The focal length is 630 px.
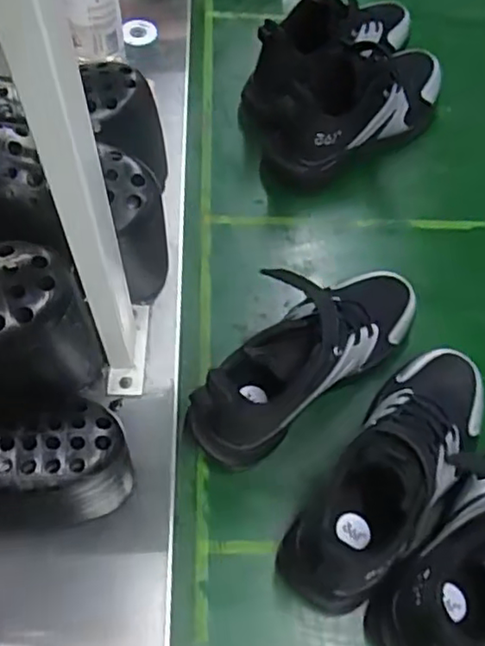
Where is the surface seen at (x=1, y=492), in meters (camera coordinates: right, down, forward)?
(-0.157, 0.110, 0.407)

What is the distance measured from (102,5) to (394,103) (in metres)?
0.315

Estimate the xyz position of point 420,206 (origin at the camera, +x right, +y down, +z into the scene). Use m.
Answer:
(0.192, -0.126, 0.676)

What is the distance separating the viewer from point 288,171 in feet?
2.187

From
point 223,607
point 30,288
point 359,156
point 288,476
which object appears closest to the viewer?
point 30,288

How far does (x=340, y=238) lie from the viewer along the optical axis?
65.8cm

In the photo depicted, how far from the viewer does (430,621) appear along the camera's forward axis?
1.339ft

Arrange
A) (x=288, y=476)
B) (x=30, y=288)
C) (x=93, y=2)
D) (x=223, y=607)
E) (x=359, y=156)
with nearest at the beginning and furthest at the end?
(x=30, y=288) → (x=223, y=607) → (x=288, y=476) → (x=93, y=2) → (x=359, y=156)

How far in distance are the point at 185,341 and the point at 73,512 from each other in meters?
0.195

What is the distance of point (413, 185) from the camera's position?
684mm

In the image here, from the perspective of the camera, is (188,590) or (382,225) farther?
(382,225)

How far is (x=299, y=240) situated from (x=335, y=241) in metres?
0.037

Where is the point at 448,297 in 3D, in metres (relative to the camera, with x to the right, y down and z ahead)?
(0.206, -0.025, 0.627)

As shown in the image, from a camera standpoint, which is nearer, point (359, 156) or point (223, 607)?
point (223, 607)

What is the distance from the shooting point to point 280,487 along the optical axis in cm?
53.7

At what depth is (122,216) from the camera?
0.449 metres

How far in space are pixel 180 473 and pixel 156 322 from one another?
0.471 ft

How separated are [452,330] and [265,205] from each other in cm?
23.4

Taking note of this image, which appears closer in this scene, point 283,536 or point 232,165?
point 283,536

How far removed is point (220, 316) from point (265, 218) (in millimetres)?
128

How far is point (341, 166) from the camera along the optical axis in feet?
2.199

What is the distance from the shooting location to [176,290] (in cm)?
60.3

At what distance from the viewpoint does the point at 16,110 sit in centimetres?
50.4
